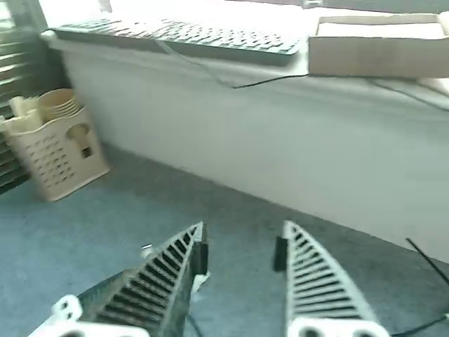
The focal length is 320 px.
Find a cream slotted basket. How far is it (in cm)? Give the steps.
Pixel: (55, 151)
Edge pixels: (46, 123), (72, 192)
Size in pixels = √((72 − 46)² + (192 − 123)²) = 74 px
Actual size ≈ 14.5 cm
Distance = focal length × actual size ÷ size in pixels = 320 × 14.5 ÷ 74 = 62.7 cm
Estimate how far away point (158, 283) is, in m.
0.090
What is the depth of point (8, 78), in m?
0.656
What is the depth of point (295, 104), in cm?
46.9
